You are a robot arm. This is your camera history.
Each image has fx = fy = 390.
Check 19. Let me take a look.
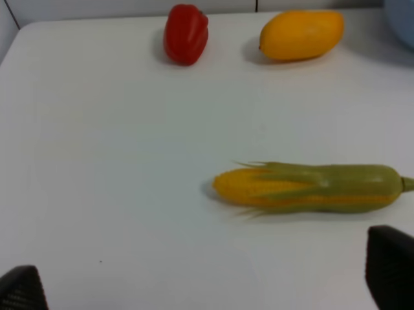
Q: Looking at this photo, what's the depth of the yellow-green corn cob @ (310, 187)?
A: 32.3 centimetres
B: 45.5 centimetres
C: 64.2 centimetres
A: A
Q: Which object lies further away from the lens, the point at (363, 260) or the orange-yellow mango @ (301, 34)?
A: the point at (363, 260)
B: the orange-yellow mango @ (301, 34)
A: B
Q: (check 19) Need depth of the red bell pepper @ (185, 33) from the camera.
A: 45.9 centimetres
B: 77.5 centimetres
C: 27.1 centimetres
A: A
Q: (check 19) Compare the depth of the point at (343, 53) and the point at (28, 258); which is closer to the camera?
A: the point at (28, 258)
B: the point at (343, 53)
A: A
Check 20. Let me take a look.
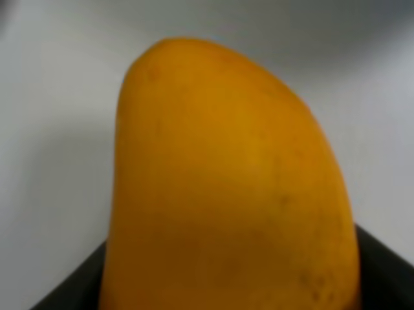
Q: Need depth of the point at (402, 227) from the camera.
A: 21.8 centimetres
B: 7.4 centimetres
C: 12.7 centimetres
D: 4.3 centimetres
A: C
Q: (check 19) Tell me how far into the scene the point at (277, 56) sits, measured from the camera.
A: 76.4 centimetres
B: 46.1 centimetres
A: B
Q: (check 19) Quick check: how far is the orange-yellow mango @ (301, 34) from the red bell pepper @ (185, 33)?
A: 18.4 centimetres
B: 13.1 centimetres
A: B
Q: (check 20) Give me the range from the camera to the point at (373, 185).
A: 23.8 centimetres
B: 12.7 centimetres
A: B
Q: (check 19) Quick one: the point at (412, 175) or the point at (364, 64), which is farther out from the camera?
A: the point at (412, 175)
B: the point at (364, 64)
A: B
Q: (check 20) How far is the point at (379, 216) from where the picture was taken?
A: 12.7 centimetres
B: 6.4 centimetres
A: A
